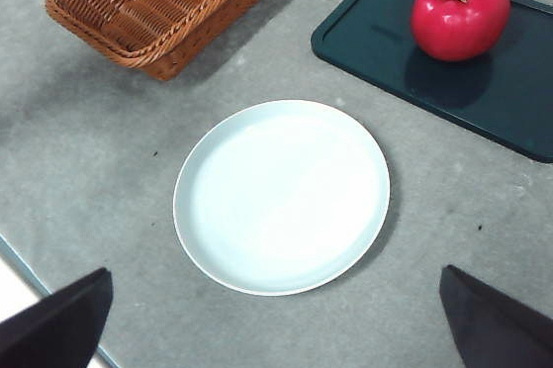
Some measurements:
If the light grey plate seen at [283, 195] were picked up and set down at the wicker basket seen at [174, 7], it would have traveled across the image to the left.
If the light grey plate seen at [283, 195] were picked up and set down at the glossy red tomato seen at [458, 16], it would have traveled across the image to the right.
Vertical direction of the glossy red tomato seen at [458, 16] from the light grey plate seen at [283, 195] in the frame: up
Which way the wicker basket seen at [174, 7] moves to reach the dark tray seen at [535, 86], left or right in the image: right.
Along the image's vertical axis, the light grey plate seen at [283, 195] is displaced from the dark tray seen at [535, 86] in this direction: down.
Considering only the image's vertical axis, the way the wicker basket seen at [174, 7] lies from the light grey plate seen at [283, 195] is up.
